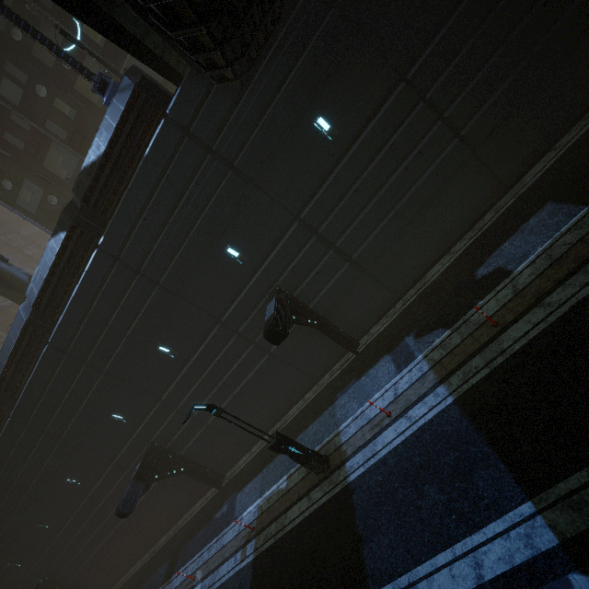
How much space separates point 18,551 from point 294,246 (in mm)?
30321

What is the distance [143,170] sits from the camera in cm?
1112

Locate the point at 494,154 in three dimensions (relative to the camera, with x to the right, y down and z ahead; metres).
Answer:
(7.63, -5.35, 11.22)

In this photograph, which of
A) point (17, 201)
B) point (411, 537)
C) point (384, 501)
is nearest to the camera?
point (411, 537)

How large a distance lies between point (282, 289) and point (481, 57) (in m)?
10.7

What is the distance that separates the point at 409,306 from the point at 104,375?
1522cm

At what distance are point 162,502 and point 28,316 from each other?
1427 centimetres

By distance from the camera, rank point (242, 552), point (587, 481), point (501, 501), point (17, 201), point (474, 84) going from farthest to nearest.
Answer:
point (17, 201), point (242, 552), point (474, 84), point (501, 501), point (587, 481)

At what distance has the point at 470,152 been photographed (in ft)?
36.1

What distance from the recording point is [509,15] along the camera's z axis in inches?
370

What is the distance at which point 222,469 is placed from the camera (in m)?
18.2

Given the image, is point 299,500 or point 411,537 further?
point 299,500

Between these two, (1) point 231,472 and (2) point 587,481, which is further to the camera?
(1) point 231,472

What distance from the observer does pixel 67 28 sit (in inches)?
672

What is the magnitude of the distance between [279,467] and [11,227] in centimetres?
7242

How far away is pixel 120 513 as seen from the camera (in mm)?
13633

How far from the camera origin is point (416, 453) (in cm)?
841

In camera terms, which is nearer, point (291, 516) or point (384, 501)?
point (384, 501)

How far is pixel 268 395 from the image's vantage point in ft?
52.0

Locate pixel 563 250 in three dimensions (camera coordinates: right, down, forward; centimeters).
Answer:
(759, -123, 830)

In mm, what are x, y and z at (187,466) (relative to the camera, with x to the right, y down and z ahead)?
(-6274, 10044, 17234)

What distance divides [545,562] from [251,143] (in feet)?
43.1

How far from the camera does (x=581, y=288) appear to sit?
731cm
